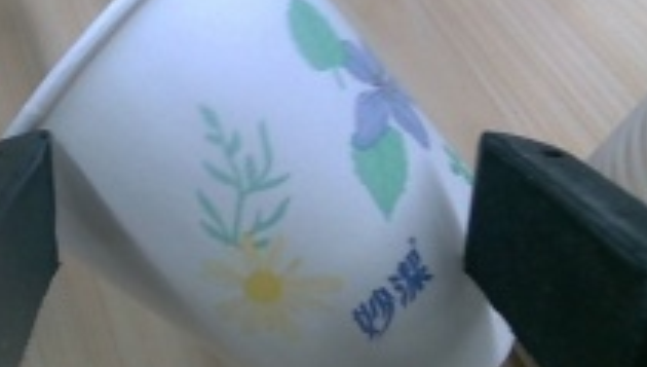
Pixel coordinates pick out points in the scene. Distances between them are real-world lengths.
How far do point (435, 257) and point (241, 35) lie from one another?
4.3 centimetres

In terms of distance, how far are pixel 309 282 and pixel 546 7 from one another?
24.2cm

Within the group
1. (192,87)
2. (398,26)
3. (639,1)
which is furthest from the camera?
(639,1)

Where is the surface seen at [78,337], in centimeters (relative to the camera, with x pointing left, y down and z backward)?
(6.9, 4.3, -18.2)

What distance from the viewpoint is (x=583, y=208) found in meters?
0.081

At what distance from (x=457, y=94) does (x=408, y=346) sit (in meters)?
0.172

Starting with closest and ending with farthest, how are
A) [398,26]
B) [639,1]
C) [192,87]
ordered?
[192,87] < [398,26] < [639,1]

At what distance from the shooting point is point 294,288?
94 mm

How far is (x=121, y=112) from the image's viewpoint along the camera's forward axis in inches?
3.30

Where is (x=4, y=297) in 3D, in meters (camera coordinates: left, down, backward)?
(0.035, 0.013, -0.070)

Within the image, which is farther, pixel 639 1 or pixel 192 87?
pixel 639 1

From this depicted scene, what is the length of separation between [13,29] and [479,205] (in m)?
0.206

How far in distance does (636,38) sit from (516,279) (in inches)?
9.45

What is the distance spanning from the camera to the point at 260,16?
8.8 centimetres

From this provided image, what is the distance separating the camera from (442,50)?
0.891 feet

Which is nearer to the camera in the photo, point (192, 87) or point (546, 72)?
point (192, 87)

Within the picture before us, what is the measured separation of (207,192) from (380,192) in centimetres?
2.4

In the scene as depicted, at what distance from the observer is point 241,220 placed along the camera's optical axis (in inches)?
3.49

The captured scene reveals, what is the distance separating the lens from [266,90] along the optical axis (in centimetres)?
8.7

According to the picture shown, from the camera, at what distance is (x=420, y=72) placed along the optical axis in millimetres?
263

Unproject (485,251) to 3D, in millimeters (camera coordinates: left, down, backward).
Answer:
(-22, 9, -99)

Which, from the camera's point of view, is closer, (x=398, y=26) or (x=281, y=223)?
(x=281, y=223)

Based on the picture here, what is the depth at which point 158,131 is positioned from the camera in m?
0.085
